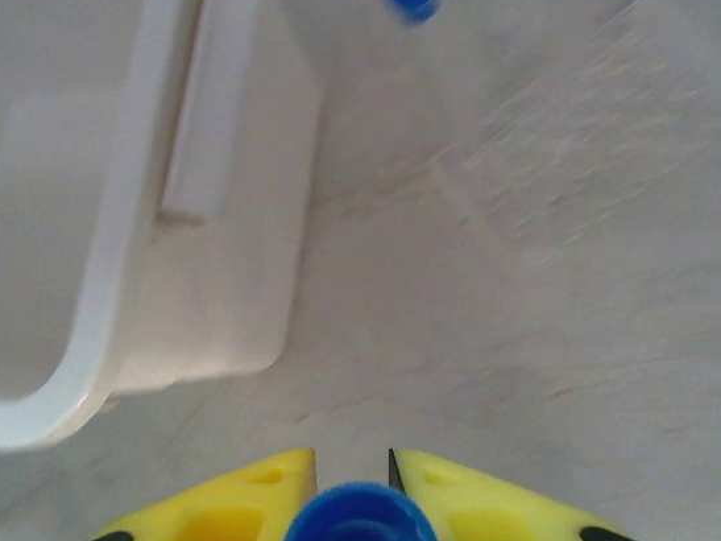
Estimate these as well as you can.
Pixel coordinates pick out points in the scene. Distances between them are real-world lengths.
I'd like to know the distance between point (368,478) and point (423,7). Roughly is fine. Say it as you would aloud.
Answer:
twenty-three centimetres
Give me the depth of point (368,478). Roughly is fine. Say it as you would aloud.
Answer:
twenty-eight centimetres
Where along the depth axis is point (219,98), counting from the camera? Roughly is fine. Say it as you would aloud.
Answer:
fifteen centimetres
How far away from the viewer does point (235,254) sit? Roughly is fine. Say it as you would aloud.
Answer:
twenty-three centimetres
